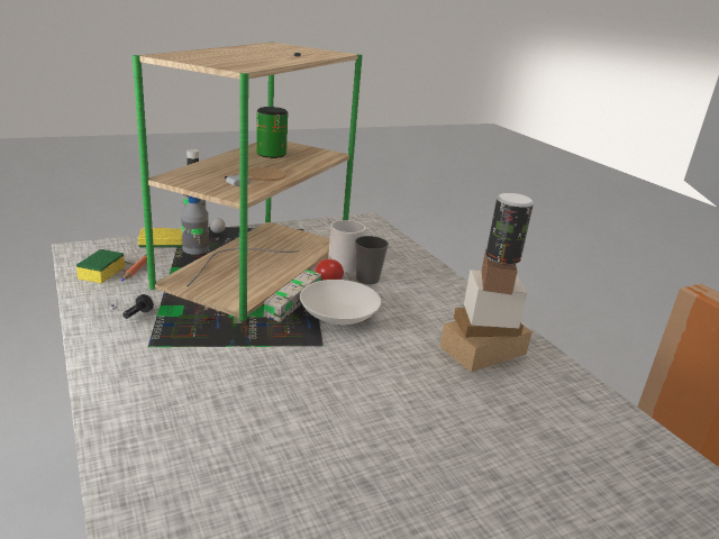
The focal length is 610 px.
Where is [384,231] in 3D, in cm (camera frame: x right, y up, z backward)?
(7.4, 11.1, -179.9)

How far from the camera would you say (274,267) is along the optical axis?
1.491 meters

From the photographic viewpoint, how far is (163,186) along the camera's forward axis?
1.244m

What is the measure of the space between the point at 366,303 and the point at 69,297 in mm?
646

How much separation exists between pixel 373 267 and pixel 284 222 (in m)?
0.443

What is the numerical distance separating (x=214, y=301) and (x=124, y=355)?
0.788 feet

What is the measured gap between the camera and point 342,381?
3.680 feet

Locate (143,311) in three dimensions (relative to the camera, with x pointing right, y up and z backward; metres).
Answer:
(-0.456, -0.088, -1.274)

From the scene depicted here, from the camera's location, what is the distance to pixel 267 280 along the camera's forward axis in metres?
1.429

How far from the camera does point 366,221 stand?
6.103 ft

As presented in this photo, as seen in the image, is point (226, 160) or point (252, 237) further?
point (252, 237)

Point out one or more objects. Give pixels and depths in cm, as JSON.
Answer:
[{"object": "bottle", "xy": [194, 227], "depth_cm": 151.3}, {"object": "sponge", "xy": [162, 237], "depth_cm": 155.9}, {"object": "bolt", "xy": [139, 305], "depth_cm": 125.0}, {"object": "mug", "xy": [345, 243], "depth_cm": 149.6}]

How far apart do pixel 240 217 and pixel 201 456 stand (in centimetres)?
46.3

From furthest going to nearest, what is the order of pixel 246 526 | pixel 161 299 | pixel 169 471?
pixel 161 299
pixel 169 471
pixel 246 526

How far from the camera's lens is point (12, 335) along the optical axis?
8.314ft

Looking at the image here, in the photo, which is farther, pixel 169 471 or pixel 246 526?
pixel 169 471

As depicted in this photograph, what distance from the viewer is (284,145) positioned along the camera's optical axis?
147.9 cm

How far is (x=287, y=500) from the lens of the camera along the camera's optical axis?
0.859 metres
